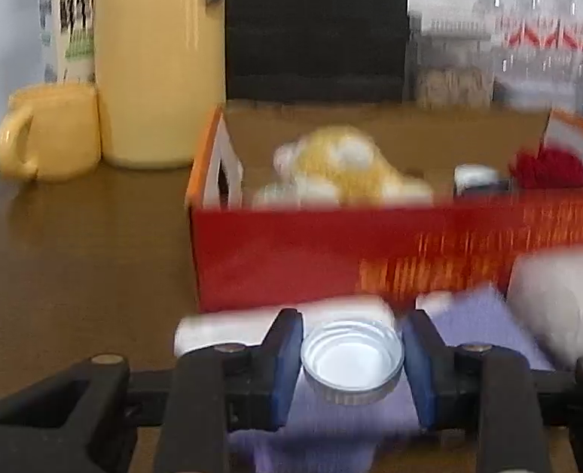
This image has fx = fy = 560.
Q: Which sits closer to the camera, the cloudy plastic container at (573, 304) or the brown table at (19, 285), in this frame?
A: cloudy plastic container
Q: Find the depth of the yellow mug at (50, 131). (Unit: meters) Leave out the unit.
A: 0.500
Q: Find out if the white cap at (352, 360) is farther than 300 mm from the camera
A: No.
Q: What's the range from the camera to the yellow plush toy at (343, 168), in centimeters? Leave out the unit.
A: 33.4
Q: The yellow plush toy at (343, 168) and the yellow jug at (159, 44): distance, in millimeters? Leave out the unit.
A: 270
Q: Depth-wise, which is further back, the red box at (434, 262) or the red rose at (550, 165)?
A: red rose
